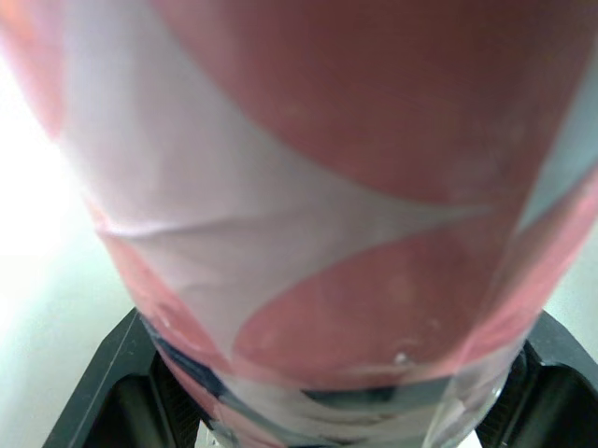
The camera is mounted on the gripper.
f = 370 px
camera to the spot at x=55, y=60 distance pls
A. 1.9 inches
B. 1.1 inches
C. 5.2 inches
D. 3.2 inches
A
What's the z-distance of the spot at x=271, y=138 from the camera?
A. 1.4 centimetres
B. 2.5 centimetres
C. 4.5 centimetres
C
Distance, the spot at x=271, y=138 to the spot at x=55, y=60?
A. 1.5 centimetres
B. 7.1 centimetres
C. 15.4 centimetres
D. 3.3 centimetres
D
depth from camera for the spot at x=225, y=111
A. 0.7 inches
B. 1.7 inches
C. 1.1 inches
B
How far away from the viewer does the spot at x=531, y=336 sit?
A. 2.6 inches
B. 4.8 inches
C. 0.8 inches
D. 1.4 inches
A
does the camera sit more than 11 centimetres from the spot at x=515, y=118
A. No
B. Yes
A
